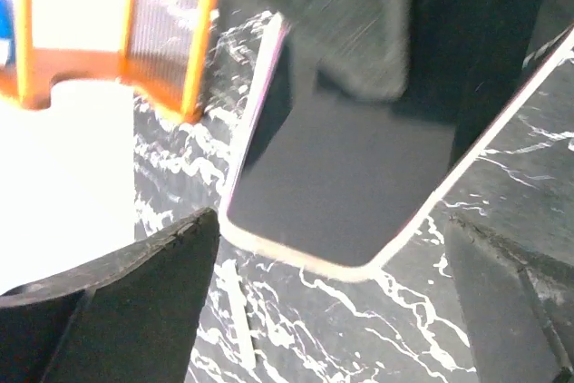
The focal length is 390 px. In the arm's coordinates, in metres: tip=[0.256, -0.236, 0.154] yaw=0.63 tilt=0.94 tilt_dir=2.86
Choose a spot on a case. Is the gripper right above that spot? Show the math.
Case: pixel (350, 174)
Spot straight below the gripper: (331, 215)
Gap right in the picture ≈ 0.012 m
Gap up in the picture ≈ 0.018 m
Picture right, in the arm's axes = (cos(yaw), sin(yaw)) = (cos(0.63), sin(0.63)) = (0.808, 0.589)
Picture up, in the arm's axes = (-sin(yaw), cos(yaw)) = (-0.589, 0.808)
Move = gap right × picture right + gap up × picture up = 0.012 × (0.808, 0.589) + 0.018 × (-0.589, 0.808) = (-0.001, 0.022) m
New position = tip + move = (0.256, -0.236) + (-0.001, 0.022) = (0.255, -0.214) m
Distance to move = √((-0.001)² + 0.022²) = 0.022 m
Lined up (within 0.02 m)? 0.022 ≥ 0.02, so no
